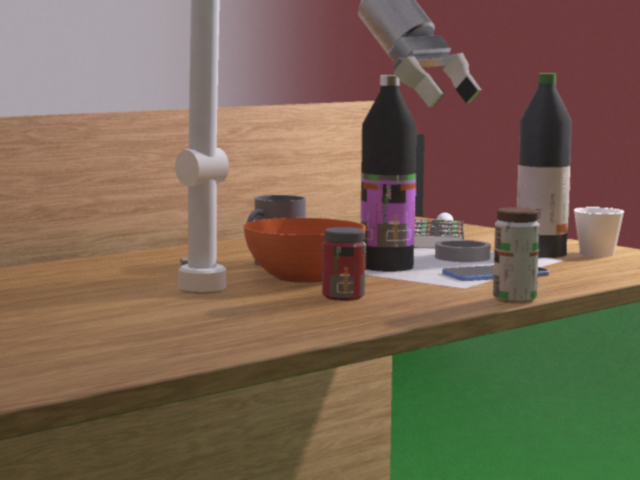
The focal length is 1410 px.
What distance is the bottle near (388, 180) from the camera at, in m? Leave out the unit. 2.23
From this vantage point, how far off is the bowl near (291, 250), in m? Leave out the unit. 2.10
I want to know how far the bowl near (291, 250) is from the spot at pixel (279, 464). Report lengths in m. Leave out the unit. 0.85
